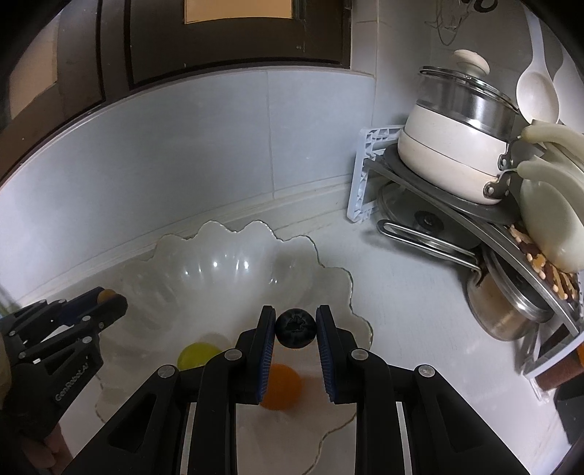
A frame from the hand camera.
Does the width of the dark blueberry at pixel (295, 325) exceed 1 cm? Yes
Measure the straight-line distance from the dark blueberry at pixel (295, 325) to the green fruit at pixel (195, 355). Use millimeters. It comes to 120 mm.
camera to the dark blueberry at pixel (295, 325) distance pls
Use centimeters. Roughly 10.8 cm from the viewpoint.
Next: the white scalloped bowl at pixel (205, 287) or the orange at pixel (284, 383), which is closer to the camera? Going with the orange.
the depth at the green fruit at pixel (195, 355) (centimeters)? Looks like 16.9 cm.
